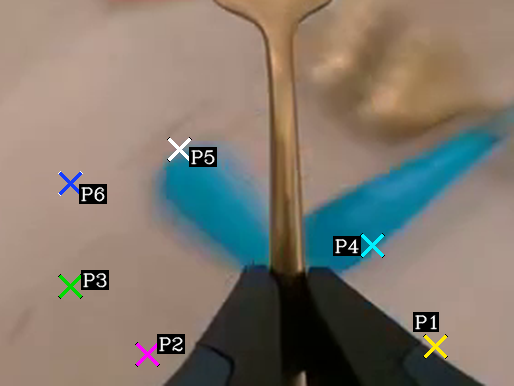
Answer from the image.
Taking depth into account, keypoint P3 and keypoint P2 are three centimetres apart.
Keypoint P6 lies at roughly sixteen centimetres from the camera.
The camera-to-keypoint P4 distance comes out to sixteen centimetres.
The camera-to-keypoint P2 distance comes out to fifteen centimetres.
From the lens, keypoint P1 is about sixteen centimetres away.
